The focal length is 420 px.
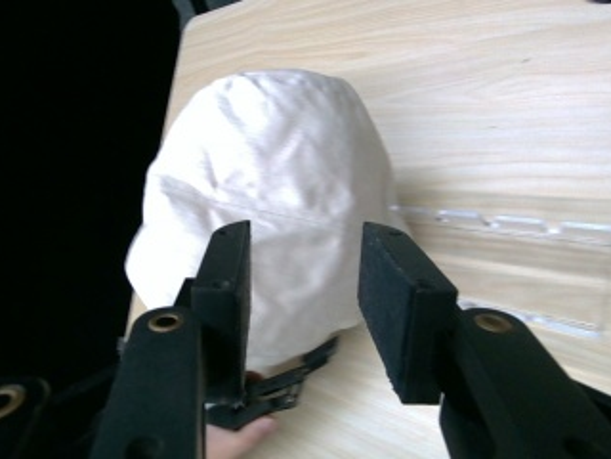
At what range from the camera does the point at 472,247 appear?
36.3 centimetres

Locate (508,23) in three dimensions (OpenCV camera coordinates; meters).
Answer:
(0.174, -0.177, 0.371)

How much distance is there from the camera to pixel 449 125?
1.273 ft

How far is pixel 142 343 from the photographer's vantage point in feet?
0.21

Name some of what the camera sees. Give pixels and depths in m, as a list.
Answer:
- rack [537, 268]: 0.336 m
- hat [268, 173]: 0.253 m

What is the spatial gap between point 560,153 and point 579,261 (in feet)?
0.27

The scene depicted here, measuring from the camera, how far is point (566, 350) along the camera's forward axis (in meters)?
0.32

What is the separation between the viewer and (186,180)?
248 millimetres

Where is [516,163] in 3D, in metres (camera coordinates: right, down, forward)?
(0.171, -0.054, 0.353)

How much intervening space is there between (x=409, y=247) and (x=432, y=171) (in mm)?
319

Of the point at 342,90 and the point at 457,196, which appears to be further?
the point at 457,196

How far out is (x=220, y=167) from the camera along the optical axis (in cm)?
25.0

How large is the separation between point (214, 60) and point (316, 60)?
18.5 centimetres

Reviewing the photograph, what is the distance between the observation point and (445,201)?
0.38 m

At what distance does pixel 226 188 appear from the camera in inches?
9.78

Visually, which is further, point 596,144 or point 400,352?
point 596,144

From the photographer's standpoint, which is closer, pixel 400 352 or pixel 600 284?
pixel 400 352

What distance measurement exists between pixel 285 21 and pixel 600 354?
468 millimetres
